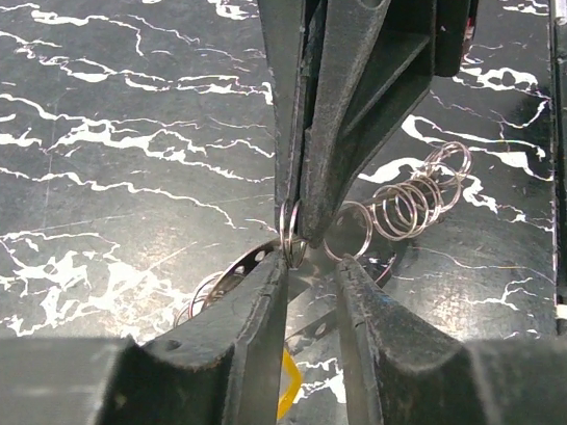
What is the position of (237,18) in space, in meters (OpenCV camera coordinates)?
(-0.038, -0.163, 0.378)

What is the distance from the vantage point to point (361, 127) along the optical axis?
15.4 centimetres

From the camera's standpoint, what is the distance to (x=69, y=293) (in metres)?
0.260

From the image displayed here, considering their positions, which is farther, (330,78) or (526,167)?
(526,167)

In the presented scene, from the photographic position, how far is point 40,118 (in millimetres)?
330

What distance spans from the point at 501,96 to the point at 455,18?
0.208m

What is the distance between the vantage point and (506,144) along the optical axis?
0.296 meters

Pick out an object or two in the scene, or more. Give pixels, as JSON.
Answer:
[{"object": "thin metal keyring", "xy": [293, 239]}]

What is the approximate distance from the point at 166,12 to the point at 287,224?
0.314 metres

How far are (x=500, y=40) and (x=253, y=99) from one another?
0.681 feet

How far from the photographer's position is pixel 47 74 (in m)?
0.354

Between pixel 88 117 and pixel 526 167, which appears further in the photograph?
pixel 88 117

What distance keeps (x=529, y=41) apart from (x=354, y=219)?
8.90 inches

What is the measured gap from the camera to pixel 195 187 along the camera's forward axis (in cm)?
29.2

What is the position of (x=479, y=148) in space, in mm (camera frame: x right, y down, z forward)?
(133, -44, 295)

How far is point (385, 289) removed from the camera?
0.249 m

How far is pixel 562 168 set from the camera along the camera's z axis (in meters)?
0.288

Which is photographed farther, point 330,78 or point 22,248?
point 22,248
